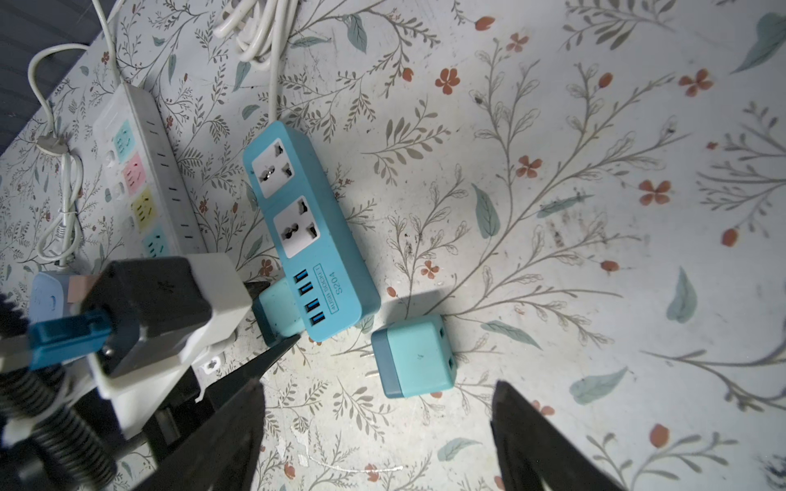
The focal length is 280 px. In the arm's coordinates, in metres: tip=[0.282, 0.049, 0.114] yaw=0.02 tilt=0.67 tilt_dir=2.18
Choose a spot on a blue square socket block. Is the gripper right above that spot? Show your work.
Blue square socket block: at (413, 355)
Going straight down, the gripper lands at: (428, 336)
Offset right in the picture: about -0.009 m
Offset up in the picture: about -0.011 m
Picture right, in the arm's axes = (cos(yaw), sin(yaw)) = (cos(0.02), sin(0.02)) = (1.000, 0.020)
Picture up, in the arm's axes = (-sin(yaw), cos(yaw)) = (-0.020, 1.000)
Move = offset right * picture right + offset up * picture up = -0.009 * (1.000, 0.020) + (-0.011) * (-0.020, 1.000) = (-0.009, -0.011) m
New position = tip + move = (0.282, 0.049) + (-0.009, -0.011) = (0.273, 0.038) m
Length of the move = sqrt((-0.009)^2 + (-0.011)^2) = 0.014 m
Lined up (within 0.02 m)? 0.014 < 0.02, so yes
